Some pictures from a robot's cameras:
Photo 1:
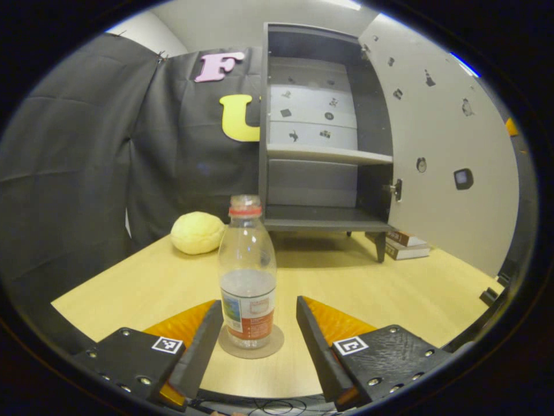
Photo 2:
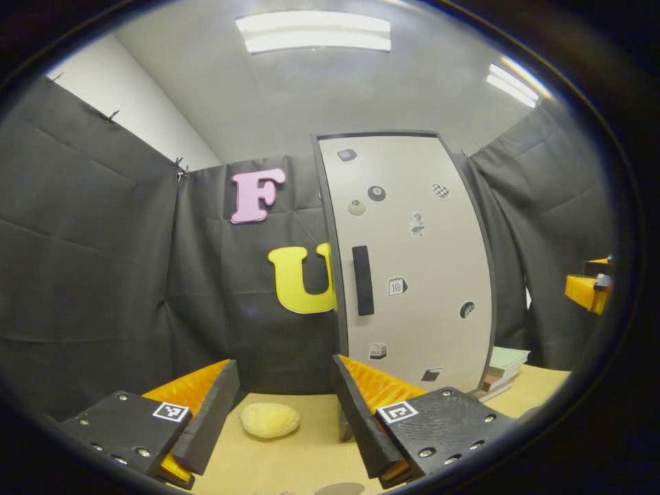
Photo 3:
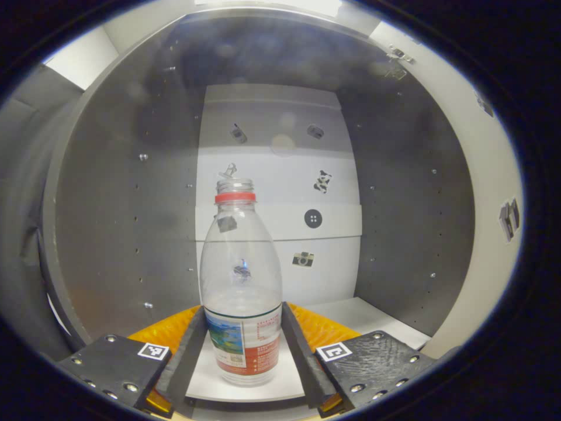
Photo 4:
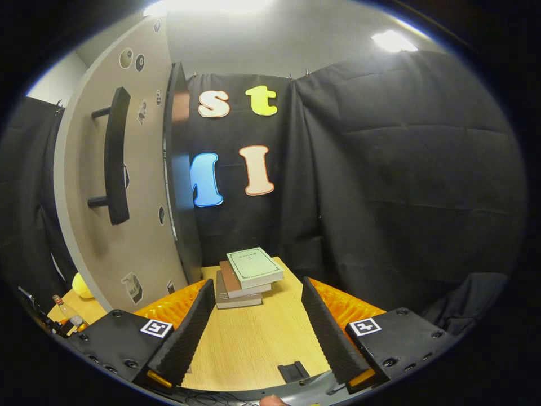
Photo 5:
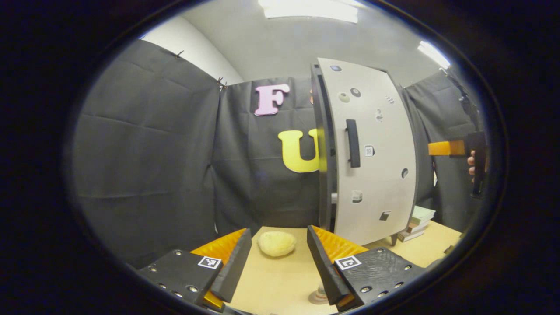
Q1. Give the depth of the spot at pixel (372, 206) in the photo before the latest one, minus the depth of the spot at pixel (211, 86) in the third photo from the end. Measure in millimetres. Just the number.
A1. 316

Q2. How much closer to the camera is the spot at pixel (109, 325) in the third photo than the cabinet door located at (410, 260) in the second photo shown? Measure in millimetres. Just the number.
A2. 379

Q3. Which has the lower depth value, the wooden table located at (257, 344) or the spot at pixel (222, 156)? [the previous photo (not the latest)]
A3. wooden table located at (257, 344)

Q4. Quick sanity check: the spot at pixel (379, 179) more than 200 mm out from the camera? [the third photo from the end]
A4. yep

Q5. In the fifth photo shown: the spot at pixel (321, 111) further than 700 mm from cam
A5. nope

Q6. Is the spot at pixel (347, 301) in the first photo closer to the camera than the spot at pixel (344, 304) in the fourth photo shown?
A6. nope

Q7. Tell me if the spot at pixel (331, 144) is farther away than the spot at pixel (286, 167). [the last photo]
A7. nope

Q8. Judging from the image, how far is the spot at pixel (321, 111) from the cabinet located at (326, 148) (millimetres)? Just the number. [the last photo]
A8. 168

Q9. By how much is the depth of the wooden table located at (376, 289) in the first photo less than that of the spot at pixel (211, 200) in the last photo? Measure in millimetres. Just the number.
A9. 586

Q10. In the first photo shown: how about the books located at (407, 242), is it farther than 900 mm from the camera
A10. nope

